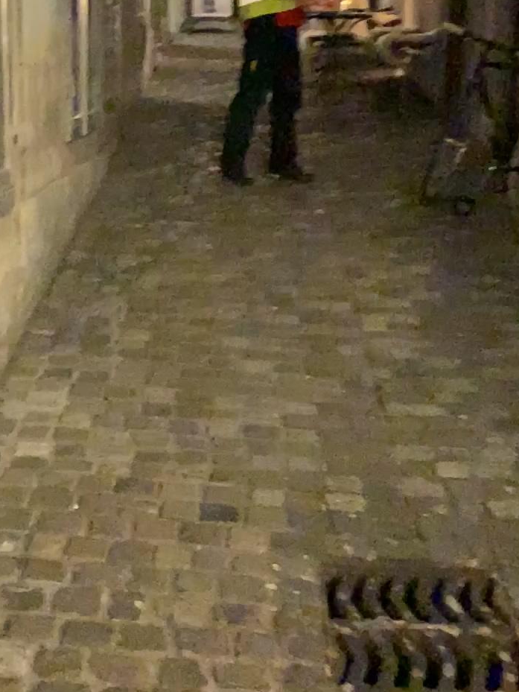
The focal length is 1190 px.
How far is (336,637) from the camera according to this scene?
7.77 feet

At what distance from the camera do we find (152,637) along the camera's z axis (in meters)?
2.30

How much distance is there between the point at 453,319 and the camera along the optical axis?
14.3ft

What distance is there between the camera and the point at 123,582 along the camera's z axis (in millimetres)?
2486

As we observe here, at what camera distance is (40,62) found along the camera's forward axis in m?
4.70

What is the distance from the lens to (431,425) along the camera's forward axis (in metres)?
3.42

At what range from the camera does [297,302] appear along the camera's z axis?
178 inches

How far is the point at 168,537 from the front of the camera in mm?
2696

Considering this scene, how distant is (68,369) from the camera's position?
366 centimetres
